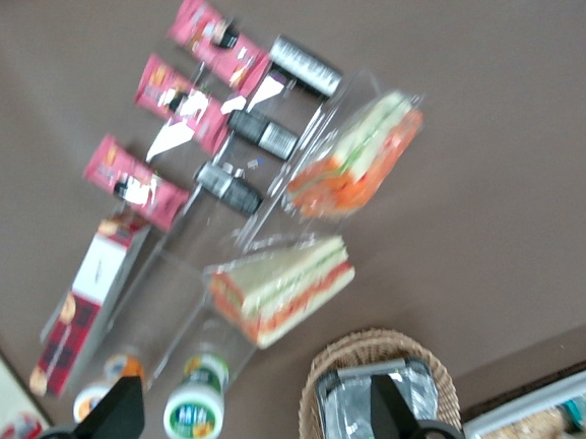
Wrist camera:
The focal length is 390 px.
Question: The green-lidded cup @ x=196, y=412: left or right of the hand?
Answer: left

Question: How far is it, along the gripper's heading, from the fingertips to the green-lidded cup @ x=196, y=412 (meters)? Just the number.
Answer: 0.190

